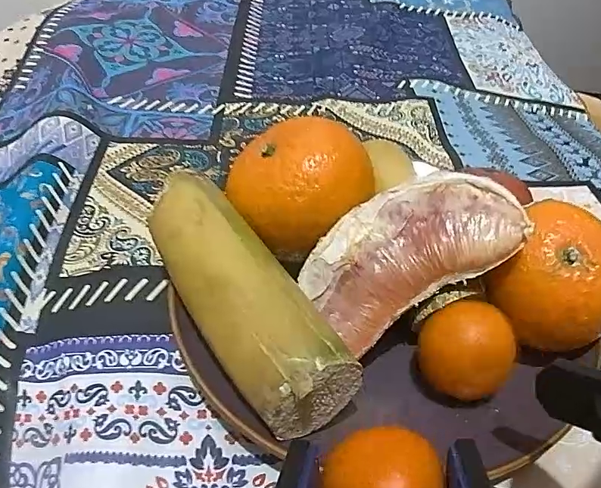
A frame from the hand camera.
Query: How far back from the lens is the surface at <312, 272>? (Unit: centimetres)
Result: Looks like 17.4 cm.
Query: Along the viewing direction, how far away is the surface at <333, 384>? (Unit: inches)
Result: About 5.4 in from the camera.
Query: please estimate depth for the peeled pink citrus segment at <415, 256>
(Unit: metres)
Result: About 0.165 m from the camera.
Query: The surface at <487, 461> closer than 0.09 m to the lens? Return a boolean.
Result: False
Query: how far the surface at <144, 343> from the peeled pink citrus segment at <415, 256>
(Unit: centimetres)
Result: Close to 11.3 cm.
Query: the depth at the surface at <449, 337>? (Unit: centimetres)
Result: Around 15.5 cm.
